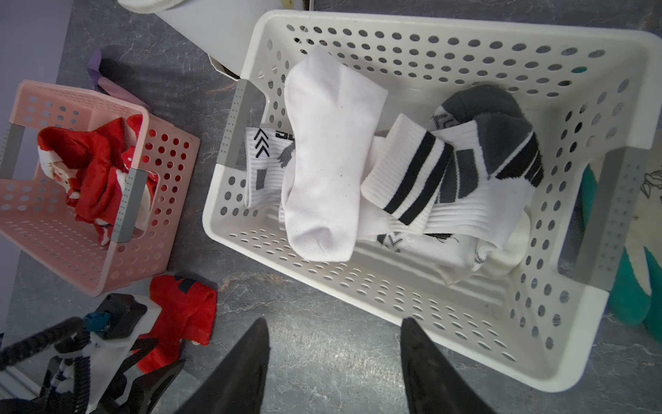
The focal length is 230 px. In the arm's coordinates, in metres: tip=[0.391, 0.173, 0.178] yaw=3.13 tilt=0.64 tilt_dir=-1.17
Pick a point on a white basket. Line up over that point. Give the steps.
White basket: at (430, 29)
Spot straight below the gripper: (374, 273)
Gap right in the image ≈ 0.051 m
Gap up in the image ≈ 0.181 m
Image right, in the arm's axes = (cos(yaw), sin(yaw)) = (cos(3.13), sin(3.13)) = (-1.000, 0.012)
Image up, in the arm's axes = (-sin(yaw), cos(yaw)) = (-0.012, -1.000)
Move = gap right * image right + gap up * image up = 0.051 * (-1.000, 0.012) + 0.181 * (-0.012, -1.000) = (-0.053, -0.180) m
Target = tip + move = (0.391, 0.173) + (-0.053, -0.180) = (0.338, -0.007) m
Distance to move = sqrt((-0.053)^2 + (-0.180)^2) = 0.188 m
Lined up already (within 0.02 m)? 0.188 >= 0.02, so no
